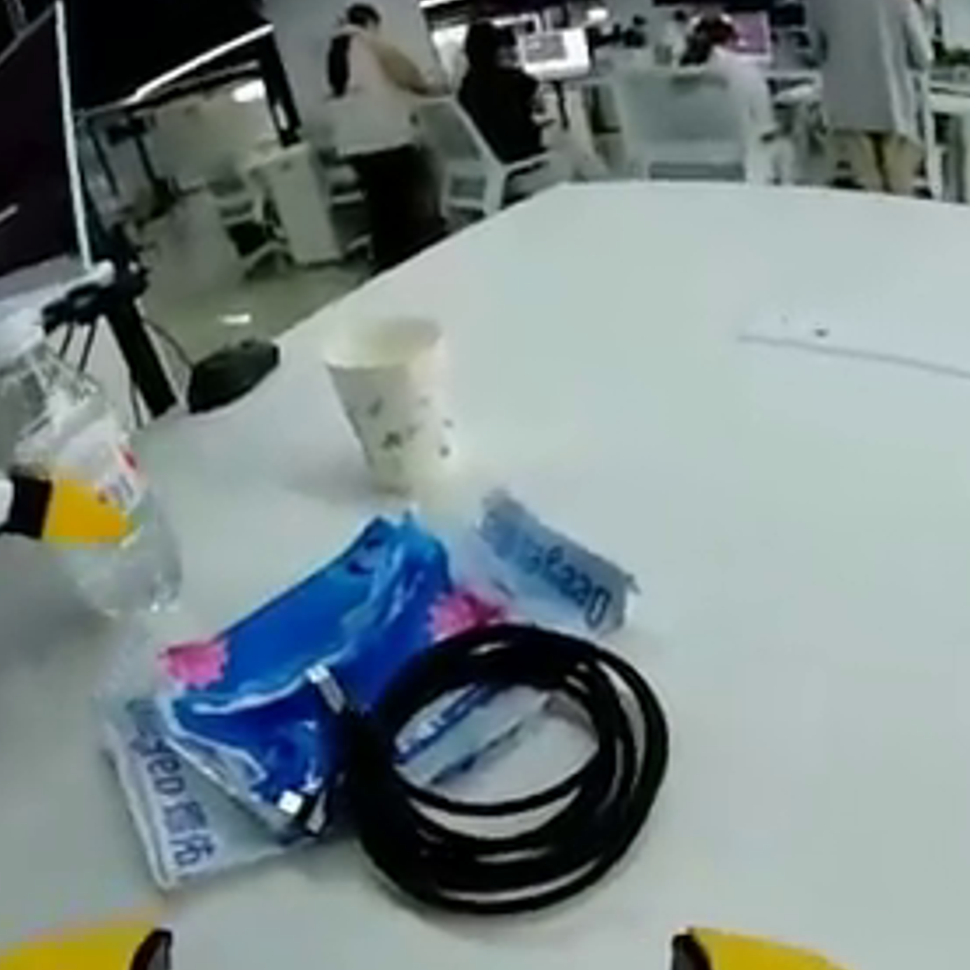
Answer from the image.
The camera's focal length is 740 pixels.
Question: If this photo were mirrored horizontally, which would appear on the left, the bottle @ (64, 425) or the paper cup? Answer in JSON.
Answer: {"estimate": "the paper cup"}

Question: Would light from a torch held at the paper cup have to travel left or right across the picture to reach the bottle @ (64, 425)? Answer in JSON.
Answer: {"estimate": "left"}

